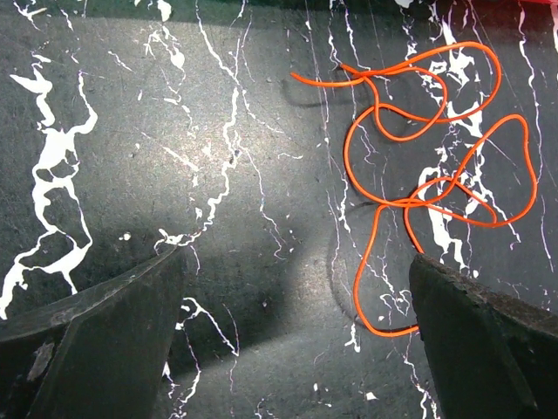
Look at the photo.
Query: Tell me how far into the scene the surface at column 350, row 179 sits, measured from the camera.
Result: 199 mm
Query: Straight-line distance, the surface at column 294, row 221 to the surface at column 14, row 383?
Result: 138 mm
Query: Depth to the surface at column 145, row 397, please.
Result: 113 mm
